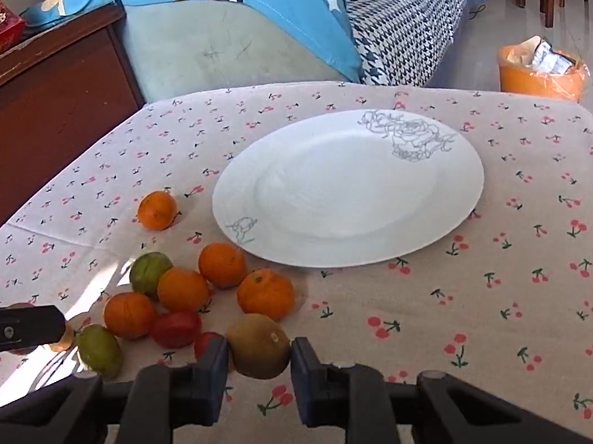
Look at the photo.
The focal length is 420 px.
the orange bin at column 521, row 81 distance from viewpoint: 60.6 centimetres
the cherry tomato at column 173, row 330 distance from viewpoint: 23.1 centimetres
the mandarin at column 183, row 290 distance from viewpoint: 24.4 centimetres
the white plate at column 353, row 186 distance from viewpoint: 30.1 centimetres
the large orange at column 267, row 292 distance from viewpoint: 22.2 centimetres
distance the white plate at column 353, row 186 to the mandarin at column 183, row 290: 14.7 centimetres
